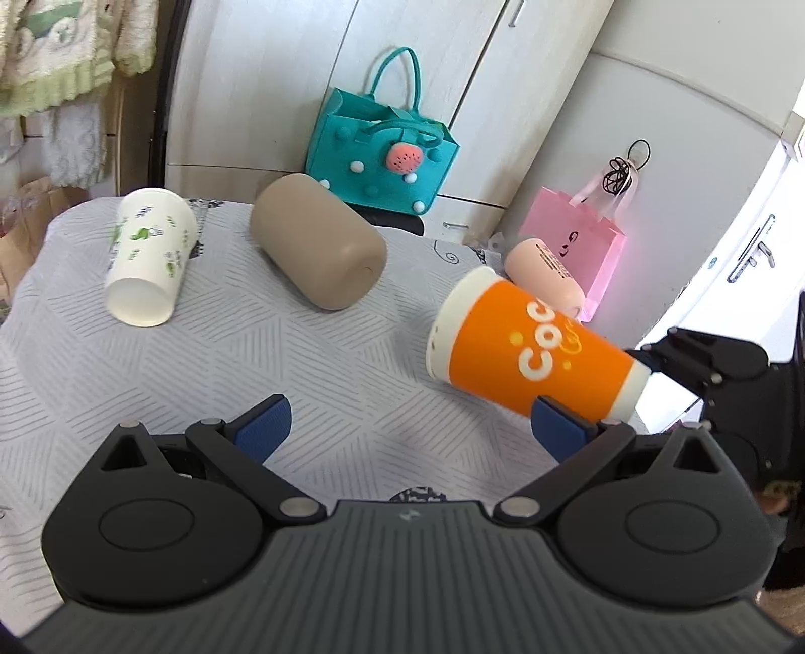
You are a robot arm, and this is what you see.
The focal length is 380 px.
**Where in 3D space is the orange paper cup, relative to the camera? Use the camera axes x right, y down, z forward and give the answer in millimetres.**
(57, 21, 218)

